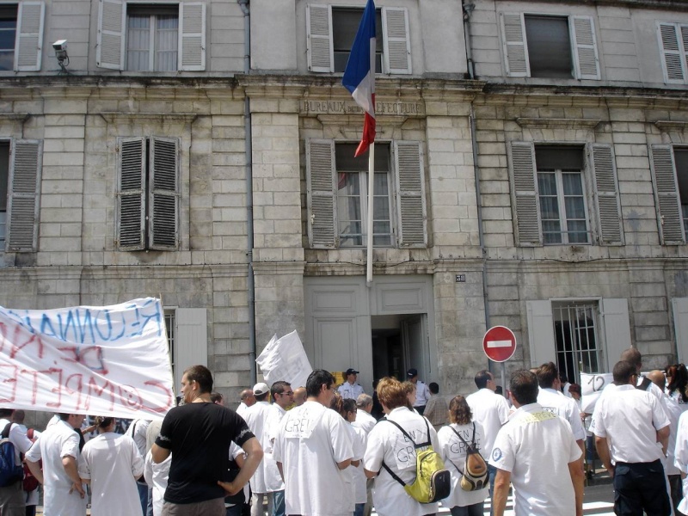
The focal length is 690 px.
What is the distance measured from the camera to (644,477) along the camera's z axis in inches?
237

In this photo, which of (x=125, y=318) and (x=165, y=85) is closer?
(x=125, y=318)

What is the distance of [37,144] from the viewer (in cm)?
1354

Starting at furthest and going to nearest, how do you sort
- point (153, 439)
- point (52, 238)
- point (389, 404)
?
point (52, 238) > point (153, 439) > point (389, 404)

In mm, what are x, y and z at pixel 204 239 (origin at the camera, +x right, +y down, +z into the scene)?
(-2737, -362, 13602)

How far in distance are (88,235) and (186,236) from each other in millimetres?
1838

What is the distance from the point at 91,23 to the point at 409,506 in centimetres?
1242

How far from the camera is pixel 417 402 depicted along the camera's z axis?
1350 cm

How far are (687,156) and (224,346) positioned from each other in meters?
11.2

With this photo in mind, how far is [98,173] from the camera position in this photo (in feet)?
44.5

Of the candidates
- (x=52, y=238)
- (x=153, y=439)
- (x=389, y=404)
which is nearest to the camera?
(x=389, y=404)

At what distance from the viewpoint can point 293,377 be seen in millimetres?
11320

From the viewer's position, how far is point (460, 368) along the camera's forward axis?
1362 centimetres

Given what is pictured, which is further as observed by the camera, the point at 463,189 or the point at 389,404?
the point at 463,189

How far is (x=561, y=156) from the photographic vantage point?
15.4m

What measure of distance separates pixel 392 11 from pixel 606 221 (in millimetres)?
6471

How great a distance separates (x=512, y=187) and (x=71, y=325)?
10.9 metres

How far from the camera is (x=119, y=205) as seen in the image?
13.5 meters

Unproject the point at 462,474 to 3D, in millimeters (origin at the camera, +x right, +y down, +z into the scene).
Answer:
(1062, 1942, 6234)

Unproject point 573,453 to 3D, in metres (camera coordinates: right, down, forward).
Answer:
(1.61, 1.37, 4.87)

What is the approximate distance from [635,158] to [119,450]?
1306 centimetres

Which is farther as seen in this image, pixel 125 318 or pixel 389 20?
pixel 389 20

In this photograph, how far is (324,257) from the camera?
45.5 ft
